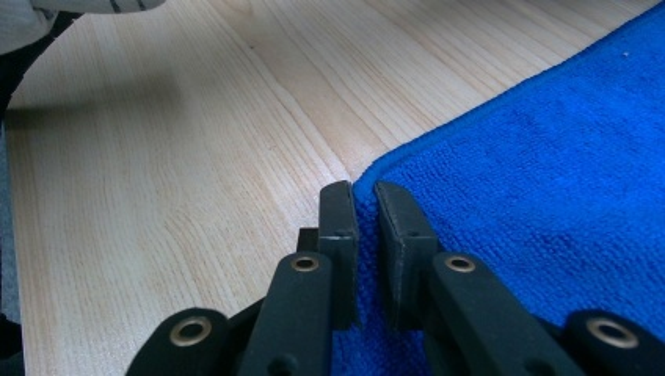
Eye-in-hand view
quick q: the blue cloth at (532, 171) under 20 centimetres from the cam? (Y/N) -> Y
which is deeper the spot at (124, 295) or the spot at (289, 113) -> the spot at (289, 113)
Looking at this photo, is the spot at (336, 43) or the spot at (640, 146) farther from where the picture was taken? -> the spot at (336, 43)
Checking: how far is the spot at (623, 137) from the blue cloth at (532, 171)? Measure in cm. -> 3.5 centimetres
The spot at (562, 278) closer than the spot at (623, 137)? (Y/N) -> Y
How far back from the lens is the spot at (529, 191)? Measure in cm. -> 9.7 centimetres
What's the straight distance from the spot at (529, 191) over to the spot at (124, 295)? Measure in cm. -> 13.1 centimetres
